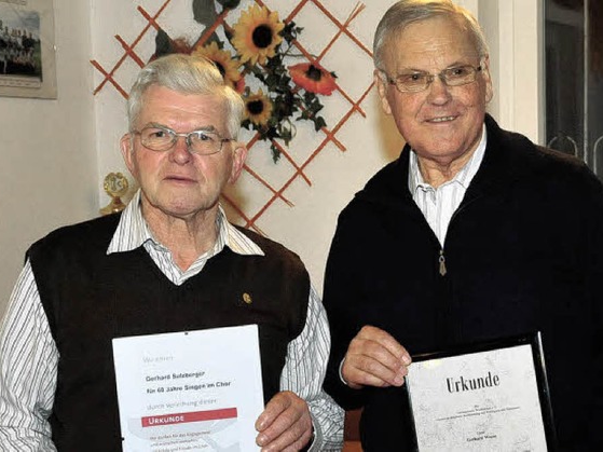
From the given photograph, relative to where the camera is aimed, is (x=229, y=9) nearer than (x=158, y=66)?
No

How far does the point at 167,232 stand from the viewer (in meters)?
1.63

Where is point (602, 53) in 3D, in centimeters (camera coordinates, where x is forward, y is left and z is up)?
(262, -89, 51)

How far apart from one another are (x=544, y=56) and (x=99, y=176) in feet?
4.97

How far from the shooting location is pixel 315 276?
2.90m

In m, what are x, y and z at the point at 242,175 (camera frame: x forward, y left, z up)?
(2.91, 0.19, 0.17)

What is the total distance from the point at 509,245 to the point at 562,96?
1273 mm

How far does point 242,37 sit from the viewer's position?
2.83 m

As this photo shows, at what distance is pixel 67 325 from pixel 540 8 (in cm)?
183

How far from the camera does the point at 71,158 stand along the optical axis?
2.90 metres

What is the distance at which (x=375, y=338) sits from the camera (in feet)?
5.11

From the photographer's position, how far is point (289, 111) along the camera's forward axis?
9.31 feet

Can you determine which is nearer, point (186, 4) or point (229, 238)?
point (229, 238)

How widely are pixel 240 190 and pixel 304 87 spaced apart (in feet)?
1.32

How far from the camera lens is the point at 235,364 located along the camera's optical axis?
1.50 meters

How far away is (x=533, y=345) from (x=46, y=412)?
2.79 feet

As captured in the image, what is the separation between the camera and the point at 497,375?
1456mm

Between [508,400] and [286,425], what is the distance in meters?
0.38

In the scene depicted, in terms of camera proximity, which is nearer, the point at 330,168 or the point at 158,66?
the point at 158,66

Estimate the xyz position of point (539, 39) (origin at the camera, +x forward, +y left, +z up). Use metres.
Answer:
(2.72, -0.73, 0.57)

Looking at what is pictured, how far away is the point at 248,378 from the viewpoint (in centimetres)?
151
